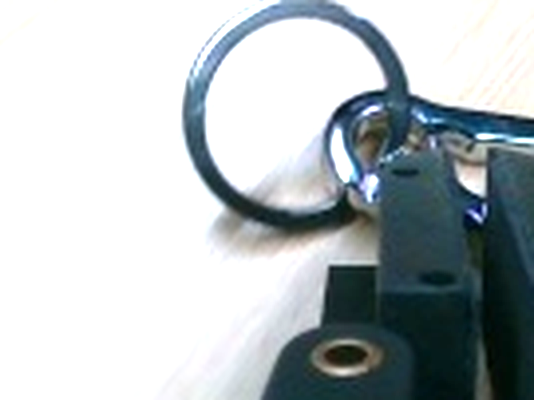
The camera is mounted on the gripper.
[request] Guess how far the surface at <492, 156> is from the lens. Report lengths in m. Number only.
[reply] 0.091
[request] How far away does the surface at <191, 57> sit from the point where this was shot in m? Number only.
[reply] 0.129
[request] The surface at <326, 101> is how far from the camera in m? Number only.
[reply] 0.124
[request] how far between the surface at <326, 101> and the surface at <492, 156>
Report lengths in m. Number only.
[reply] 0.038
